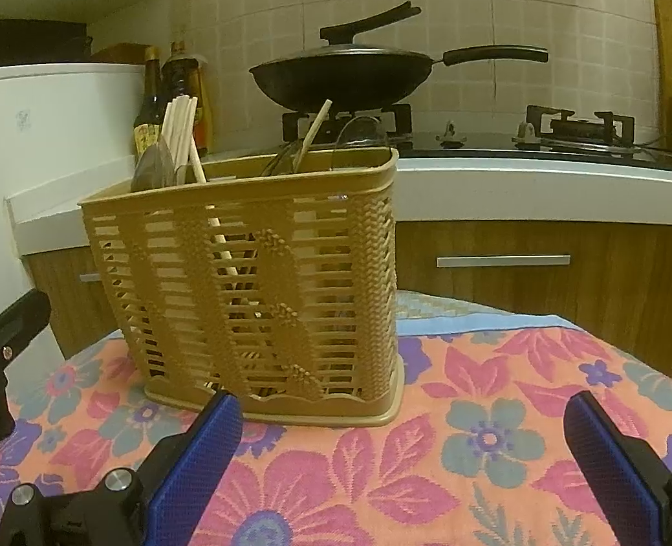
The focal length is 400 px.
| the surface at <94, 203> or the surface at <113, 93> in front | the surface at <94, 203> |
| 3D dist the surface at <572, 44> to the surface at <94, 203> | 102.6cm |
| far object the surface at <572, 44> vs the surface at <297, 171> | the surface at <572, 44> |
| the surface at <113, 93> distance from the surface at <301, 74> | 47.7cm |
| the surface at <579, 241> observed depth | 35.9cm |
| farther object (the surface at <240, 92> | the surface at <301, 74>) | the surface at <240, 92> |
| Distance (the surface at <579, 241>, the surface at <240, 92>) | 87.8cm |
